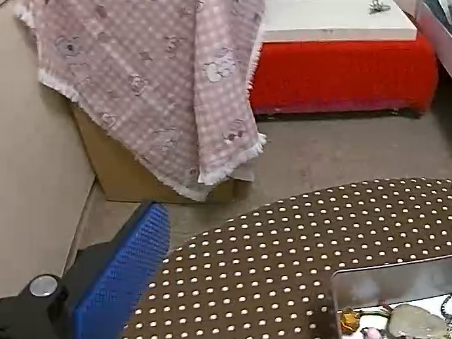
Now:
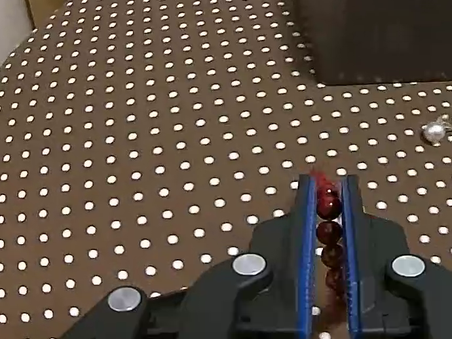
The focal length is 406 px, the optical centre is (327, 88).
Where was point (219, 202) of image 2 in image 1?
out of view
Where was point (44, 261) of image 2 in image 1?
out of view
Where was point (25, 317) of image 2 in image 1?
out of view
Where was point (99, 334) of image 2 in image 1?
on the gripper
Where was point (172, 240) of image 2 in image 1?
out of view
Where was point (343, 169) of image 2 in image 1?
out of view
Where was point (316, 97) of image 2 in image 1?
out of view
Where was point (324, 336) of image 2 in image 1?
out of view
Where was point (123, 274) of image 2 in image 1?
out of view
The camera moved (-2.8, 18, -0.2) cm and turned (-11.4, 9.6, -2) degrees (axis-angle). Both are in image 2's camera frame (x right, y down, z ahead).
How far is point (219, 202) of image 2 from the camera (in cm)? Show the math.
Same point in image 1: out of view, so can't triangulate
Depth by eye ≈ 16.8 cm
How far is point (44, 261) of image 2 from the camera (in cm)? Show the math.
Same point in image 1: out of view, so can't triangulate
Depth by eye ≈ 12.5 cm
